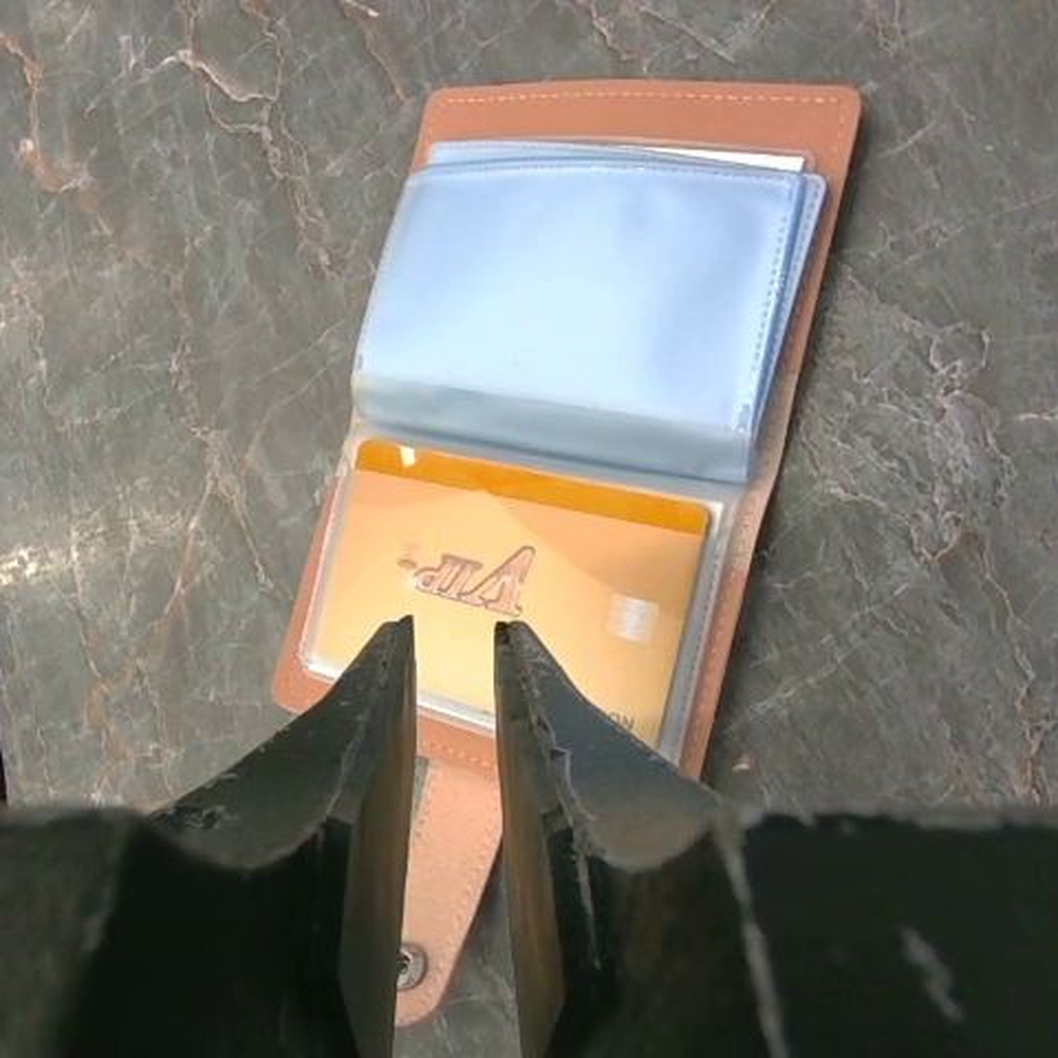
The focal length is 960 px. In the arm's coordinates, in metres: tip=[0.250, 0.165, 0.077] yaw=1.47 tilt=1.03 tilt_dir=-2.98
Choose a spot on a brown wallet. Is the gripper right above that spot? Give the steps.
Brown wallet: pixel (794, 120)
Where the gripper would land: (580, 632)
Gap right in the picture ≈ 0.049 m
Gap up in the picture ≈ 0.105 m
Picture right, in the arm's axes = (cos(yaw), sin(yaw)) = (cos(1.47), sin(1.47)) = (0.101, 0.995)
Picture up, in the arm's axes = (-sin(yaw), cos(yaw)) = (-0.995, 0.101)
Move = gap right × picture right + gap up × picture up = 0.049 × (0.101, 0.995) + 0.105 × (-0.995, 0.101) = (-0.100, 0.059) m
Goal = tip + move = (0.250, 0.165) + (-0.100, 0.059) = (0.150, 0.224) m
Distance to move = √((-0.100)² + 0.059²) = 0.116 m
Lined up (within 0.02 m)? 0.116 ≥ 0.02, so no
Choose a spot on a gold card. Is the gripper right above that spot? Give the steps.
Gold card: pixel (477, 541)
Where the gripper would land: (580, 632)
Gap right in the picture ≈ -0.020 m
Gap up in the picture ≈ 0.021 m
Picture right, in the arm's axes = (cos(yaw), sin(yaw)) = (cos(1.47), sin(1.47)) = (0.101, 0.995)
Picture up, in the arm's axes = (-sin(yaw), cos(yaw)) = (-0.995, 0.101)
Move = gap right × picture right + gap up × picture up = -0.020 × (0.101, 0.995) + 0.021 × (-0.995, 0.101) = (-0.023, -0.018) m
Goal = tip + move = (0.250, 0.165) + (-0.023, -0.018) = (0.227, 0.147) m
Distance to move = √((-0.023)² + (-0.018)²) = 0.029 m
Lined up (within 0.02 m)? 0.029 ≥ 0.02, so no
